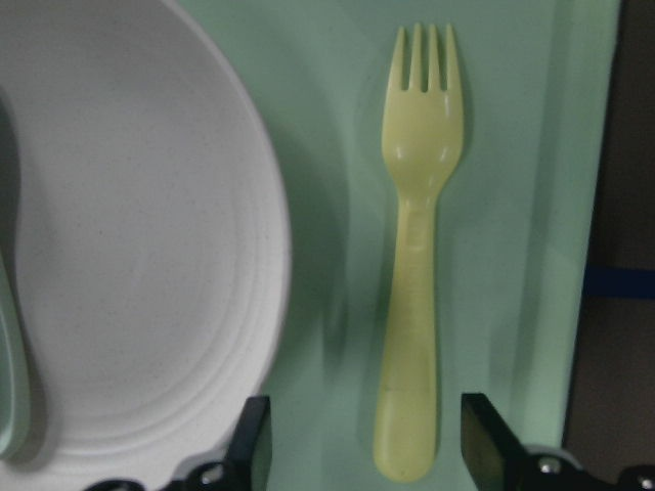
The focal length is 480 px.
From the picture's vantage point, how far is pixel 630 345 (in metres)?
0.157

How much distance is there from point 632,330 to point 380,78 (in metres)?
0.119

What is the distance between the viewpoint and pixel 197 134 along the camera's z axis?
0.165m

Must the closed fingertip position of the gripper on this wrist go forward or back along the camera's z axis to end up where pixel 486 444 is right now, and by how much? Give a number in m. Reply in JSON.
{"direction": "back", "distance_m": 0.033}

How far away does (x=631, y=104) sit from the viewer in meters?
0.149

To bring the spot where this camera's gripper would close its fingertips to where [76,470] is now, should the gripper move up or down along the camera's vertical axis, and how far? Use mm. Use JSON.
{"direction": "down", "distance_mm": 28}

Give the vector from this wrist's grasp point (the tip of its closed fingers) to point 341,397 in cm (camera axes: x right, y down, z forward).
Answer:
(-0.8, -0.2, 1.6)

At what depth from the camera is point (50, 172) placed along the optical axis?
17.4 cm

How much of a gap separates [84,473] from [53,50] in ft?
0.513

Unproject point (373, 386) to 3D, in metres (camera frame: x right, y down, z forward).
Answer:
(0.016, 0.051, 0.174)

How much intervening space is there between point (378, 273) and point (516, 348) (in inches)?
2.12

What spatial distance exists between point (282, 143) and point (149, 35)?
0.182ft

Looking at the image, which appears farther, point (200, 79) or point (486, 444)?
point (200, 79)

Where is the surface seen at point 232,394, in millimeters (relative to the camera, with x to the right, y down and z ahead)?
(-33, 51, 164)

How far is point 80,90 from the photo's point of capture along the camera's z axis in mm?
169

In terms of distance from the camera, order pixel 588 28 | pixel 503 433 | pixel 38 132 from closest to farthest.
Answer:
pixel 503 433 < pixel 588 28 < pixel 38 132

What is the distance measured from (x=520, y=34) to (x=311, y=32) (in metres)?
0.068

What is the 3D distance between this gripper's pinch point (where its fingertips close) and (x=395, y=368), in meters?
0.020

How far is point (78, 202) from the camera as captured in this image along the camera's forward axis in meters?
0.175

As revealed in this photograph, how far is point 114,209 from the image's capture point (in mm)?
175

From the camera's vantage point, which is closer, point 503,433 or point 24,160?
point 503,433

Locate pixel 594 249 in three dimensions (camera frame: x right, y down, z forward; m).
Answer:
(0.088, 0.001, 0.157)

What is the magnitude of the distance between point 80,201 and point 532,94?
0.162 m

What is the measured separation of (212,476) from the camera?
0.106 metres

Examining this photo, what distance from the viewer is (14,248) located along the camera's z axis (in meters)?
0.180

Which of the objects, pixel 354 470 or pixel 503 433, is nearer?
pixel 503 433

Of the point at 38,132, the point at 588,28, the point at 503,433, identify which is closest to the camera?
the point at 503,433
